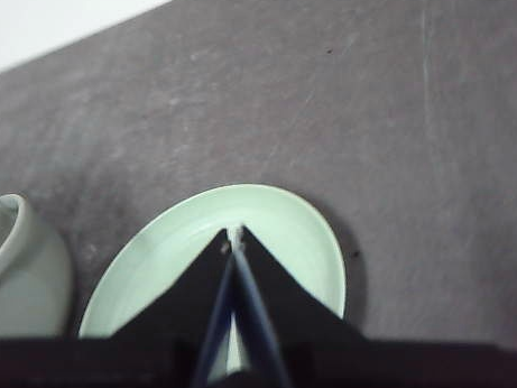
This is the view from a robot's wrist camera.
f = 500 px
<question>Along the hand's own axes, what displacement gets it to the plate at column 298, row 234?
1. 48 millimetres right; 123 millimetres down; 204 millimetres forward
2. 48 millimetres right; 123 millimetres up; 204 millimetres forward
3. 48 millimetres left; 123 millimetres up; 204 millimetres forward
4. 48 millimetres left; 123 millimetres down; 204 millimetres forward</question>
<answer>1</answer>
